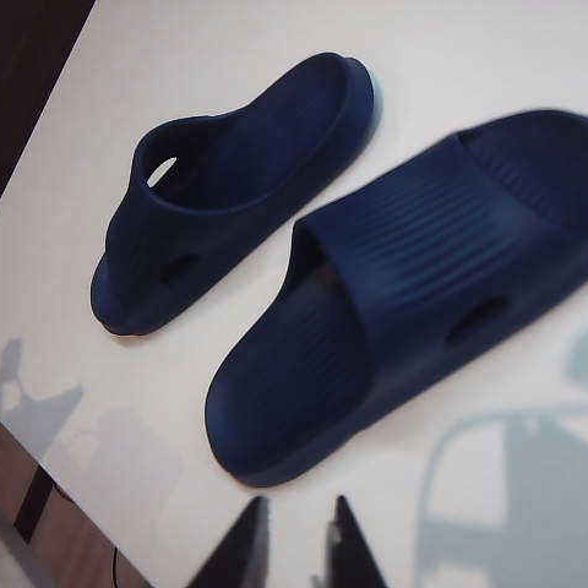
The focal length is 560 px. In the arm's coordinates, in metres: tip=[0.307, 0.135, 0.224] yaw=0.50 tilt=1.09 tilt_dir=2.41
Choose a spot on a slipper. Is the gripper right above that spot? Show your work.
Slipper: pixel (417, 270)
Going straight down, the gripper lands at: (575, 544)
Error right in the picture ≈ -0.036 m
Error up in the picture ≈ 0.110 m
Picture right, in the arm's axes = (cos(yaw), sin(yaw)) = (cos(0.50), sin(0.50)) = (0.878, 0.479)
Picture up, in the arm's axes = (-sin(yaw), cos(yaw)) = (-0.479, 0.878)
Move = error right · picture right + error up · picture up = -0.036 · (0.878, 0.479) + 0.110 · (-0.479, 0.878) = (-0.084, 0.079) m
Goal = tip + move = (0.307, 0.135) + (-0.084, 0.079) = (0.223, 0.214) m
Distance to move = √((-0.084)² + 0.079²) = 0.115 m
Lined up (within 0.02 m)? 0.115 ≥ 0.02, so no
